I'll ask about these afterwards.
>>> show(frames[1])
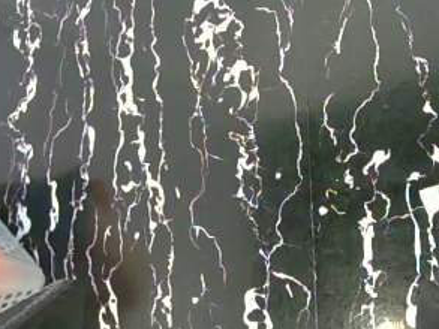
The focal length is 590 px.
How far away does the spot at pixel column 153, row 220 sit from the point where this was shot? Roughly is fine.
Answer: 526 millimetres
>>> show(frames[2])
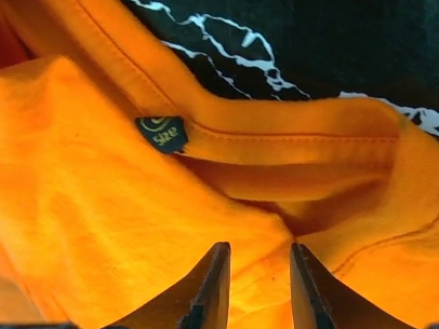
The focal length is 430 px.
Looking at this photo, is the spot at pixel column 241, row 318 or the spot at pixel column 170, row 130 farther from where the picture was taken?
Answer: The spot at pixel column 241, row 318
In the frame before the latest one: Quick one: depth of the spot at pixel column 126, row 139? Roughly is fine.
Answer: 566 millimetres
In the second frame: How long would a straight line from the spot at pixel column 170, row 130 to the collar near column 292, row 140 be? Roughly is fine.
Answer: 38 millimetres
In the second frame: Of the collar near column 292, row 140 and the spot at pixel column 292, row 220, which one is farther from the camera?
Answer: The spot at pixel column 292, row 220
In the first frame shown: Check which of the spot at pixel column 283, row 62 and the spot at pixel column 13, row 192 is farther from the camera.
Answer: The spot at pixel column 13, row 192
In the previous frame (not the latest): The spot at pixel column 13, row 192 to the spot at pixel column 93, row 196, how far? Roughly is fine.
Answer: 130 millimetres
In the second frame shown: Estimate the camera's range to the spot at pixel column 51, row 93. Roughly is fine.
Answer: 142 millimetres
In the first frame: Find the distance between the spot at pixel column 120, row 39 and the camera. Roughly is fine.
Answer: 596 millimetres
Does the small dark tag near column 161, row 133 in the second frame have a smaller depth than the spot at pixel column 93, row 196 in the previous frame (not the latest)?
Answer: Yes
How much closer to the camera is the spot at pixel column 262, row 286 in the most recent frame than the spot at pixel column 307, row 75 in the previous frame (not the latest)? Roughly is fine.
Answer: 280 millimetres
